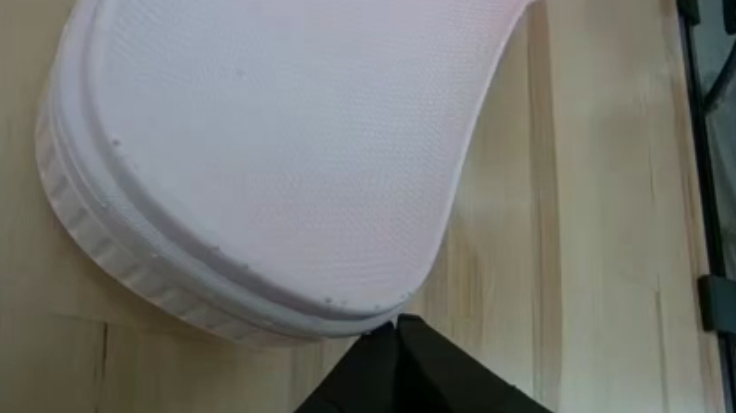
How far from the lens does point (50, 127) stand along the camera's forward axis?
0.085 metres

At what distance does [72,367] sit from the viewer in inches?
3.73

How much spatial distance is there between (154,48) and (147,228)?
29mm

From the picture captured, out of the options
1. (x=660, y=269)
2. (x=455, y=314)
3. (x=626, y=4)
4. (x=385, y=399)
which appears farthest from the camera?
(x=626, y=4)

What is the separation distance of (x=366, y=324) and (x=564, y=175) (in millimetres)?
136

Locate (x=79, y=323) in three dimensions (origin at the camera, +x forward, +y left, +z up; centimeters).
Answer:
(9.7, 5.1, -2.0)

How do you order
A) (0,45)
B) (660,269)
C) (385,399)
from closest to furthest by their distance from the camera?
(385,399)
(0,45)
(660,269)

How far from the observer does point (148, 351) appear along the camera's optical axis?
104mm

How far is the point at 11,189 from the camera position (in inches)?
3.78

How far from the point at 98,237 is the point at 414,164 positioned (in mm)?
68

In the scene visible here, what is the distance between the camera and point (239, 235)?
0.302 ft

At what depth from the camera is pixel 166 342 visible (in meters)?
0.106

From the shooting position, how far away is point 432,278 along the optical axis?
6.23 inches

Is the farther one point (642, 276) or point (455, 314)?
point (642, 276)

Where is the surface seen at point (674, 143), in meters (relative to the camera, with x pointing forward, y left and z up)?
(0.297, -0.153, 0.031)

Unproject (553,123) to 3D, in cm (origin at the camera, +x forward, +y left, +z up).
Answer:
(22.2, -6.9, 3.1)

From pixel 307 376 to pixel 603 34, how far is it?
0.726 ft

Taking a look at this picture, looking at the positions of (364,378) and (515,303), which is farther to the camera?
(515,303)

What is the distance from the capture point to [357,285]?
107 millimetres

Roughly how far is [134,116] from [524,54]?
0.169m

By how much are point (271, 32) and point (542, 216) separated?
126 millimetres

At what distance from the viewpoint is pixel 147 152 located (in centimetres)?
8.4

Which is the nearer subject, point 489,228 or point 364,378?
point 364,378
